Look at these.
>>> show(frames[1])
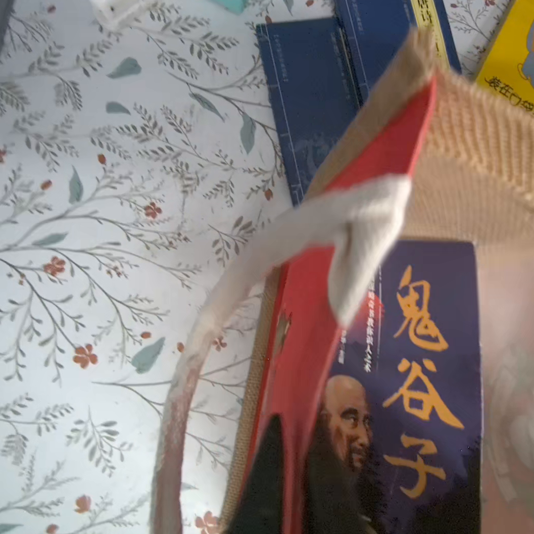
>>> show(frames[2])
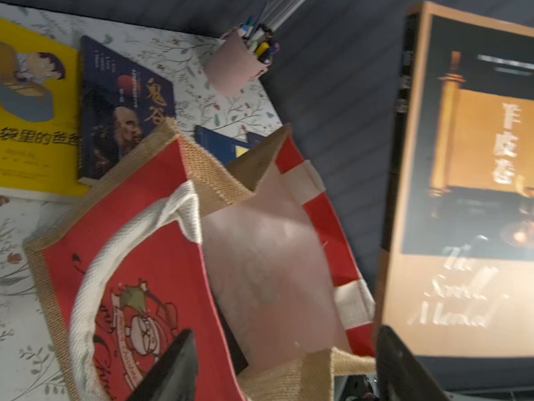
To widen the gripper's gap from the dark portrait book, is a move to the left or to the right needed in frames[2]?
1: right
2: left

1

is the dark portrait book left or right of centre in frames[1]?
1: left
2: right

2

